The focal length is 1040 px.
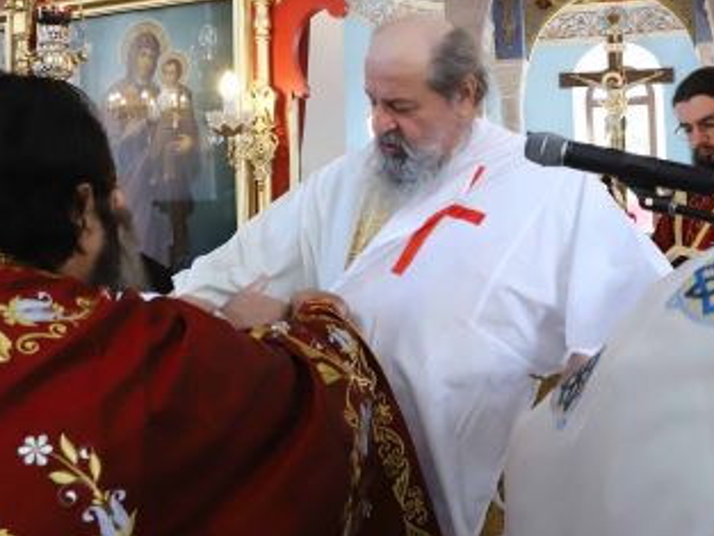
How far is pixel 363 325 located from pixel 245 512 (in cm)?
98

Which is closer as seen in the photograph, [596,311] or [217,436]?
[217,436]

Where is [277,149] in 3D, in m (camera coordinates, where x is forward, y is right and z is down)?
(4.99, -0.39, -0.58)

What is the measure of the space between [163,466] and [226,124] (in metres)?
3.62

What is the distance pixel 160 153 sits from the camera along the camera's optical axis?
17.4 ft

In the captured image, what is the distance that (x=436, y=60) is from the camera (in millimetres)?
2797

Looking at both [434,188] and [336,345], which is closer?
[336,345]

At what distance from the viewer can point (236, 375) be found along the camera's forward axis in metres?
1.54

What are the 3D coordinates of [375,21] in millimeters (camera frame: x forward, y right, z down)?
(6241, 111, -1513)

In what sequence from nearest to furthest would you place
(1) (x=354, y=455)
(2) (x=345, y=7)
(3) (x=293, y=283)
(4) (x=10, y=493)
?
1. (4) (x=10, y=493)
2. (1) (x=354, y=455)
3. (3) (x=293, y=283)
4. (2) (x=345, y=7)

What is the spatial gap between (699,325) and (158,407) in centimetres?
71

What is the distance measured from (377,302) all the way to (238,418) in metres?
1.00

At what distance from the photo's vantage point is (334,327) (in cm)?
194

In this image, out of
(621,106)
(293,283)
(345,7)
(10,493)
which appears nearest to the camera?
(10,493)

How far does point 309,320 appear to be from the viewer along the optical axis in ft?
6.45

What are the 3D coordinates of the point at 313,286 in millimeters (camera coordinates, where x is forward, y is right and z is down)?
(3077, -128, 48)

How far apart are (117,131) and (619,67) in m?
4.63

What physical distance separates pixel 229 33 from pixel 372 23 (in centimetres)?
145

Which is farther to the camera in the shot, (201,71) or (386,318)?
(201,71)

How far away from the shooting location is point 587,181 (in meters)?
2.63

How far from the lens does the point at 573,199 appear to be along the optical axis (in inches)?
103

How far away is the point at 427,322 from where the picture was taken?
242cm

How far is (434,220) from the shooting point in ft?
8.48
